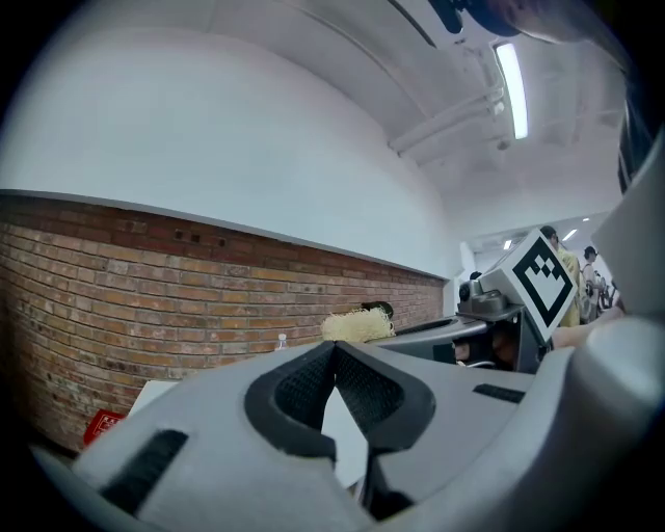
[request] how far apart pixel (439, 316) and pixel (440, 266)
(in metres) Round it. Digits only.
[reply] 0.9
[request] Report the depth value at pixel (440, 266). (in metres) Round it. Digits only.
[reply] 2.0
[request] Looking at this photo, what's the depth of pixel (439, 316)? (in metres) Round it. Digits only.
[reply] 2.2
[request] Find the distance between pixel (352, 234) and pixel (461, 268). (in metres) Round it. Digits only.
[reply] 2.6
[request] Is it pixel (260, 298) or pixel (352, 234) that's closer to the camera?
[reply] pixel (260, 298)
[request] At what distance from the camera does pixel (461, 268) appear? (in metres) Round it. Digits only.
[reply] 2.3
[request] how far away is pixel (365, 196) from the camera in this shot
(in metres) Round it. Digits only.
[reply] 1.0
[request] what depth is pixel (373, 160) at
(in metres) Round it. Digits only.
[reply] 1.2
